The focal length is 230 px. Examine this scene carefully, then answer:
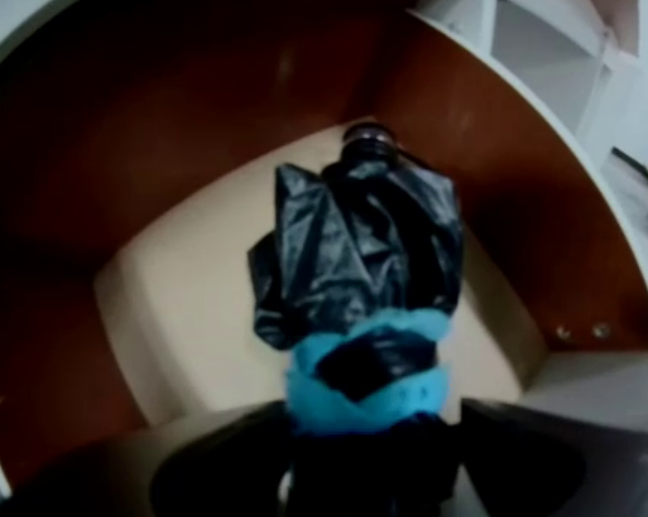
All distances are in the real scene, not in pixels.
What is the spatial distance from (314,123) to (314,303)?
0.455 ft

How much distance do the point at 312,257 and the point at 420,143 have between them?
12.9 cm

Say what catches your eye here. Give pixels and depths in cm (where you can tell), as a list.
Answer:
- open drawer (180, 304): 13.6 cm
- smooth blue band (398, 403)
- umbrella (357, 259): 10.7 cm

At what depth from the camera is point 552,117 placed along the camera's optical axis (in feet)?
0.240

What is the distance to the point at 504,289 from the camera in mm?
139

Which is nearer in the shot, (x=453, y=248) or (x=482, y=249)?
(x=453, y=248)

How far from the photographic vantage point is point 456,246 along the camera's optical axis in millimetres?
107

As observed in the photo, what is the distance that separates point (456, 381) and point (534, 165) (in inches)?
5.67

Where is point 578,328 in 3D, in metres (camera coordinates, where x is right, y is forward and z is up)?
(0.176, 0.091, -0.044)

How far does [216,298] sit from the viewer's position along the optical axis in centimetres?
13.7

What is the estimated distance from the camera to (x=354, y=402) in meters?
0.086

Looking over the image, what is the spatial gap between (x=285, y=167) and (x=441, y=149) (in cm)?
11.1

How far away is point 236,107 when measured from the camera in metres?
0.128

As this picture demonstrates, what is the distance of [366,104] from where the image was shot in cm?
17.1

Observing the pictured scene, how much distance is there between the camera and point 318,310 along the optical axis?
10.6cm

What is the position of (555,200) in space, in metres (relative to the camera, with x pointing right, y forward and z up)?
(0.125, 0.086, 0.039)

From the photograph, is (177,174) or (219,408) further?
(177,174)

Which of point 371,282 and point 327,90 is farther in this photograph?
point 327,90
